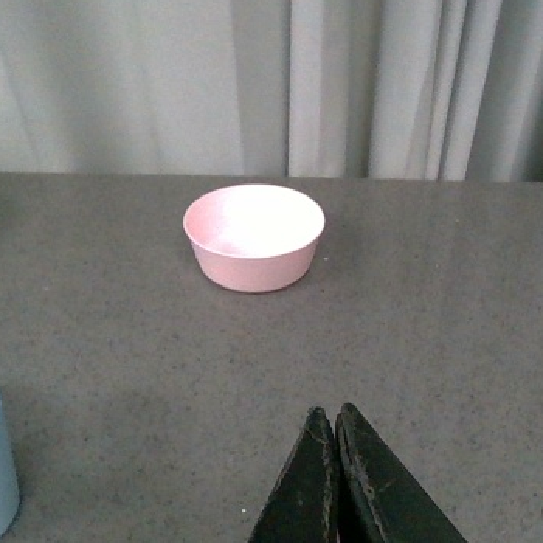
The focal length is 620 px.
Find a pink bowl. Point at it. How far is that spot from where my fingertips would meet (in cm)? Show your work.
Where the fingertips would meet: at (329, 422), depth: about 10.0 cm
Pink bowl: at (255, 233), depth: about 58.4 cm
Forward = object depth - fingertip depth = 58.4 - 10.0 = 48.4 cm
Right of the fingertips: about -3.2 cm
Down from the fingertips: about -7.0 cm
Straight-line distance = sqrt(forward^2 + right^2 + down^2) = sqrt(48.4^2 + (-3.2)^2 + (-7.0)^2) = 49.0 cm
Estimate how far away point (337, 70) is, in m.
0.622
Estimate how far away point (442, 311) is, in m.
0.506
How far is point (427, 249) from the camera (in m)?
0.586
